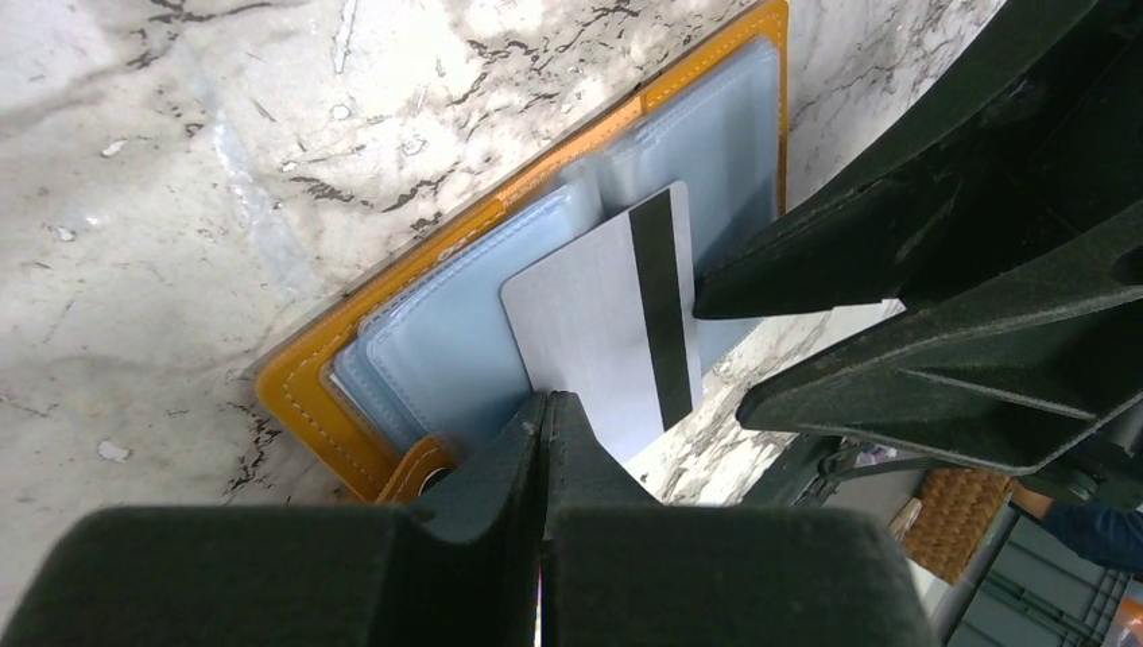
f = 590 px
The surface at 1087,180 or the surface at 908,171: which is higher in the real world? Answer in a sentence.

The one that's higher is the surface at 1087,180.

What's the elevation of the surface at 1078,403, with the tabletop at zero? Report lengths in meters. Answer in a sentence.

Relative to the tabletop, the height of the surface at 1078,403 is 0.100 m.

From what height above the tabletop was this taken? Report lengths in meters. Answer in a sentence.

The camera is 0.099 m above the tabletop.

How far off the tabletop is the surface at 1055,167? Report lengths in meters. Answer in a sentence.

Relative to the tabletop, the height of the surface at 1055,167 is 0.073 m.

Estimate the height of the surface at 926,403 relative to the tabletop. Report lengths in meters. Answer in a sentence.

The surface at 926,403 is 0.074 m above the tabletop.

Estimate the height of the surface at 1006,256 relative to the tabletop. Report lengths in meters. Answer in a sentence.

Measured up from the tabletop, the surface at 1006,256 is at 0.071 m.

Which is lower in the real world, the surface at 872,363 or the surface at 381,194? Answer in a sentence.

The one that's lower is the surface at 381,194.

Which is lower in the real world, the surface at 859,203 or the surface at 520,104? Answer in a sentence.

The one that's lower is the surface at 520,104.

